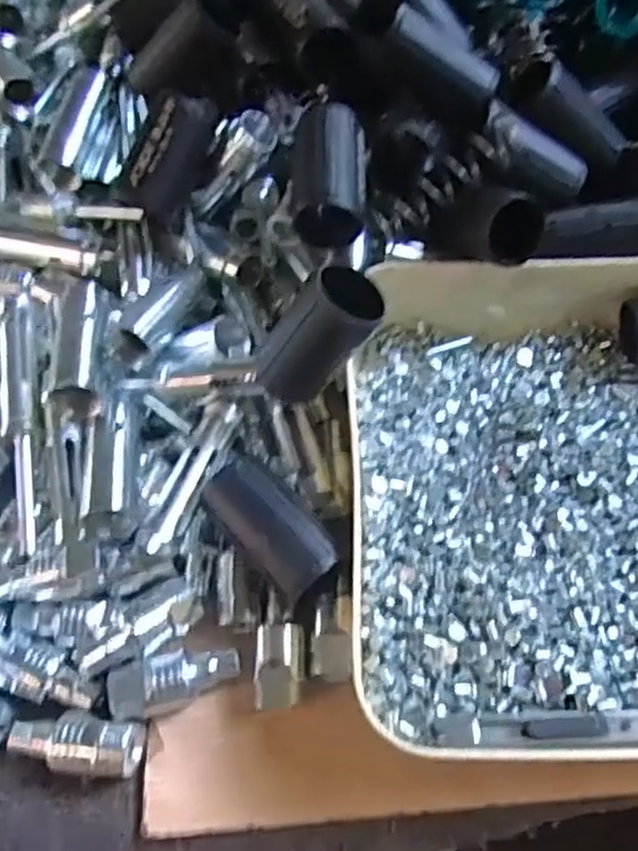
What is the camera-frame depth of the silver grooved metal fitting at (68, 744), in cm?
28.7
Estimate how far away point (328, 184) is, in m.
0.329
